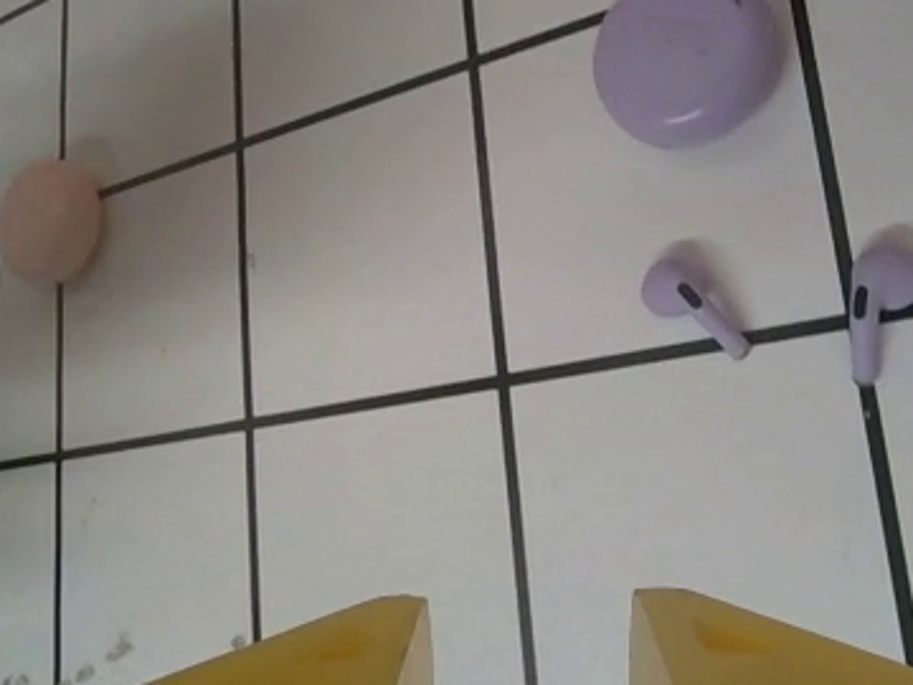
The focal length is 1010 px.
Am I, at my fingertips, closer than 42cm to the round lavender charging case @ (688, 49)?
yes

